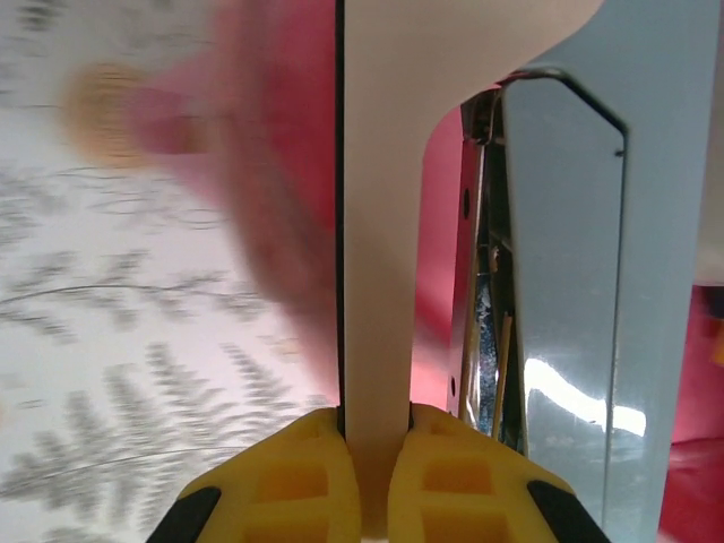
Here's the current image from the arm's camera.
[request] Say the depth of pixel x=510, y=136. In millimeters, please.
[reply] approximately 83 millimeters
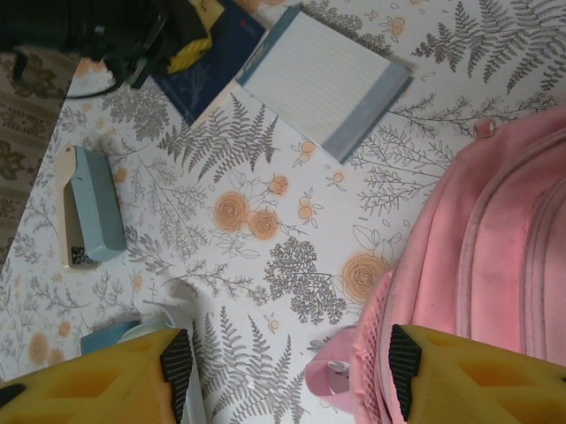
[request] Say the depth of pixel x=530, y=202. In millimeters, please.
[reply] approximately 183 millimeters
